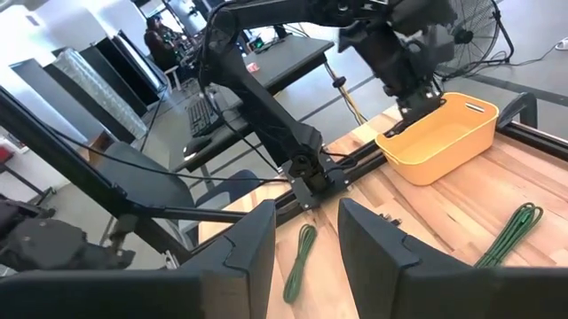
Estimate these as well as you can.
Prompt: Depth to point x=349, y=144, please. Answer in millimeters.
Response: 788 millimeters.

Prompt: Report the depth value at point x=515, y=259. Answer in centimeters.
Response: 41 centimeters.

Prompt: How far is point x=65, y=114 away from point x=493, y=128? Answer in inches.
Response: 197 inches.

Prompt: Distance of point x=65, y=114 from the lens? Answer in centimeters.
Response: 407 centimeters.

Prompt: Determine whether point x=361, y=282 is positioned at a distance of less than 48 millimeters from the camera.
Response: Nope.

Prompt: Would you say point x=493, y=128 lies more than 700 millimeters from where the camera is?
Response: Nope.

